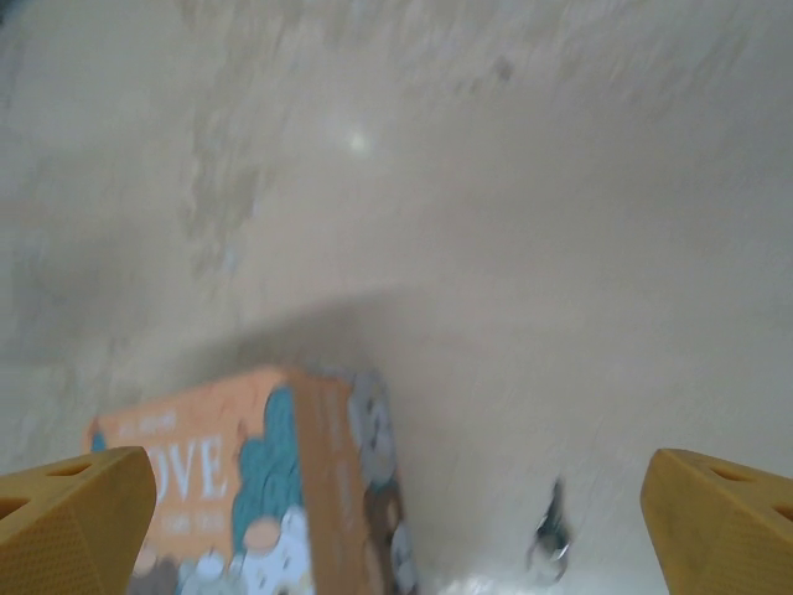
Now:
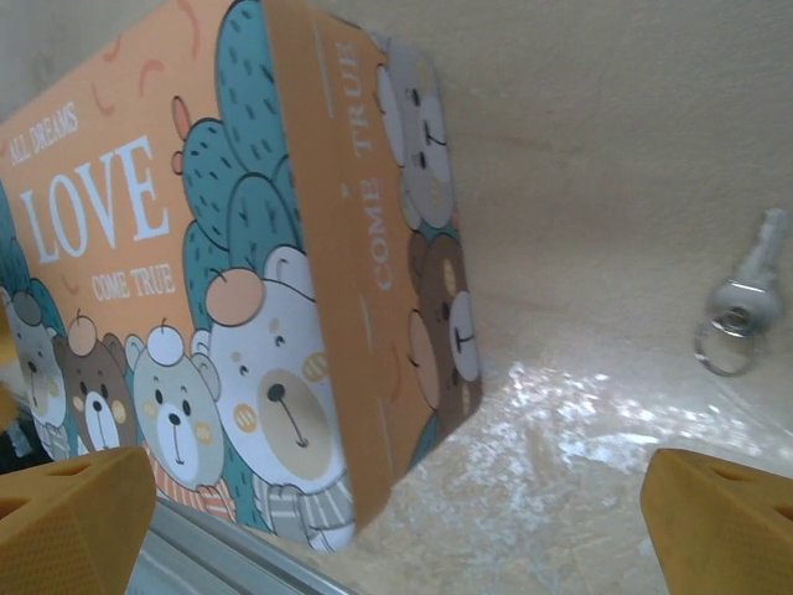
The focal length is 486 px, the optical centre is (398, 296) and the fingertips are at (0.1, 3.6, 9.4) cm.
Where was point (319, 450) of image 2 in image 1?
out of view
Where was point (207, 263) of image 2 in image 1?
[247, 515]
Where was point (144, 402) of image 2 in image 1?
out of view
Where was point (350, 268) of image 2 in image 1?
[327, 518]
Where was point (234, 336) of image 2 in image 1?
[259, 560]
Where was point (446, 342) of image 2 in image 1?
[389, 562]
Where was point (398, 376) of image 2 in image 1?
[355, 586]
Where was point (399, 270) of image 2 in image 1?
[357, 516]
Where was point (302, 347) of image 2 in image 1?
[300, 569]
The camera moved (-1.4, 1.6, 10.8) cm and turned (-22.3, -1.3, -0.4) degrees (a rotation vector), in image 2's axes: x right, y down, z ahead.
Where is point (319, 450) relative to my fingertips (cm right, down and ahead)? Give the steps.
In image 1: out of view, so can't triangulate
Depth ~ 10.6 cm
Right of the camera = (x - centre x) * depth / focal length = (319 - 398) * 10.6 / 486 = -1.7 cm
Down from the camera = (y - centre y) * depth / focal length = (450 - 296) * 10.6 / 486 = 3.4 cm
From the fingertips = (right, down, depth) - fingertips = (-1.7, 3.4, 10.6) - (0.1, 3.6, 9.4) = (-1.8, -0.2, 1.2) cm
Between the fingers? maybe
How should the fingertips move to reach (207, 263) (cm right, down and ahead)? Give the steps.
In image 1: (247, 515)
Lens distortion: small
Corrected for the turn = (247, 515) rotated by (22.3, 1.3, 0.4) degrees = (271, 311)
Disparity in x = 271 - 207 = 64 px
Pixels from centre = 271 - 398 = -127 px
Depth = (focal length * move right - pixels from centre * move ahead) / disparity = (486 * (-1.4) - (-127) * 10.8) / 64 = (-680.4 - (-1371.6)) / 64 = 691.2 / 64 = 10.8 cm
Right of the camera = (x - centre x) * depth / focal length = (207 - 398) * 10.8 / 486 = -4.2 cm
Down from the camera = (y - centre y) * depth / focal length = (263 - 296) * 10.8 / 486 = -0.7 cm
From the fingertips = (right, down, depth) - fingertips = (-4.2, -0.7, 10.8) - (0.1, 3.6, 9.4) = (-4.3, -4.3, 1.4) cm
Between the fingers? no
